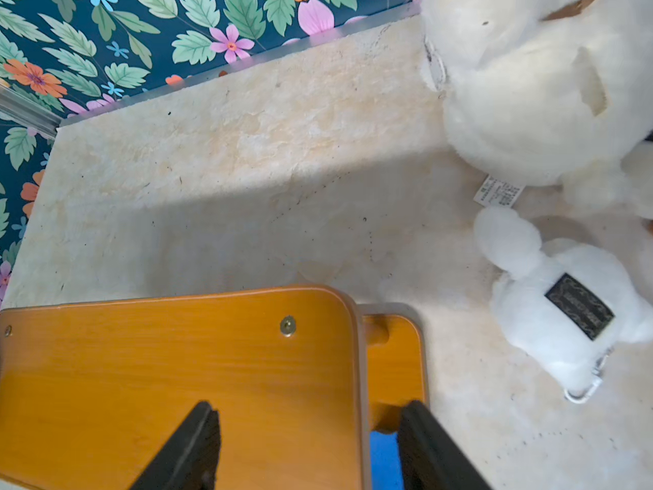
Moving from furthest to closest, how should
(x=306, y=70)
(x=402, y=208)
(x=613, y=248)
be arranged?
(x=306, y=70), (x=402, y=208), (x=613, y=248)

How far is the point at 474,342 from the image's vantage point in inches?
9.87

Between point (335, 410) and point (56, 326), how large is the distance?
19.9cm

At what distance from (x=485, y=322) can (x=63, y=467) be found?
27.0 cm

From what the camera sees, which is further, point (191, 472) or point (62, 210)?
point (62, 210)

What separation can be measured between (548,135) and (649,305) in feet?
0.341

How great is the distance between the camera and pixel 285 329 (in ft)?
0.483

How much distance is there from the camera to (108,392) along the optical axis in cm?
18.2

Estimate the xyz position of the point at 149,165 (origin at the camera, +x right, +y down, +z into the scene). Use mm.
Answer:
(-245, -104, 448)

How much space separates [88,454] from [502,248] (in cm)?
25.9

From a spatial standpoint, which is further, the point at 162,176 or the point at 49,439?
the point at 162,176

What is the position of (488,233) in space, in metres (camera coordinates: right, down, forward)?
(0.101, -0.008, 0.226)

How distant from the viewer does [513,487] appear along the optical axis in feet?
0.741

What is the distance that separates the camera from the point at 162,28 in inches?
16.42

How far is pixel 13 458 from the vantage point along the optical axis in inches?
7.93

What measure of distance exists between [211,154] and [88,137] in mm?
305

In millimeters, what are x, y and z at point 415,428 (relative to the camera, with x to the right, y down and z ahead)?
(20, 38, 82)

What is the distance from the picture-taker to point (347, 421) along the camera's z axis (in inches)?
5.07

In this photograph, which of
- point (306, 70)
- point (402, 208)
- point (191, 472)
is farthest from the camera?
point (306, 70)

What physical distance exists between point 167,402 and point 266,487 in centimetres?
6.3

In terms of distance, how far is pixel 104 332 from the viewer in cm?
19.3

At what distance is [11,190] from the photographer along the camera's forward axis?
0.603 metres

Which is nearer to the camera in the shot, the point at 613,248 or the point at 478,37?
the point at 478,37
